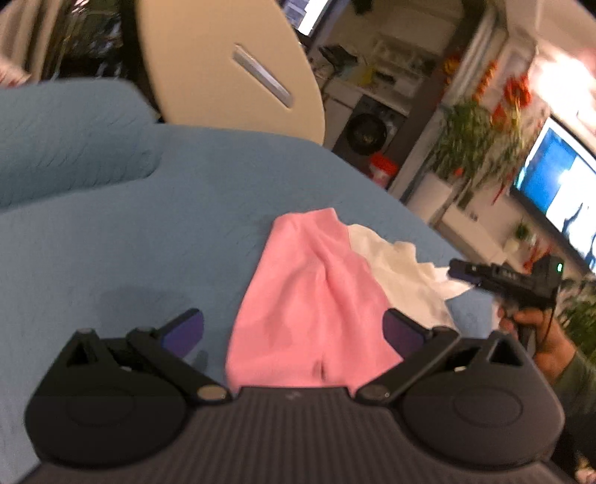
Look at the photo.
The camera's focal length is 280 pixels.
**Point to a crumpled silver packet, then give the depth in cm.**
I don't see the crumpled silver packet anywhere in the frame.

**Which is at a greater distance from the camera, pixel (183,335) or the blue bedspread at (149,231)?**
the blue bedspread at (149,231)

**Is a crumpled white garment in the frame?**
yes

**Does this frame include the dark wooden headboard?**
no

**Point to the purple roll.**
This image doesn't seem to have a purple roll in it.

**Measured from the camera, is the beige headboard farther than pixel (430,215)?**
no

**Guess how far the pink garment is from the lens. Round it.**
30 cm

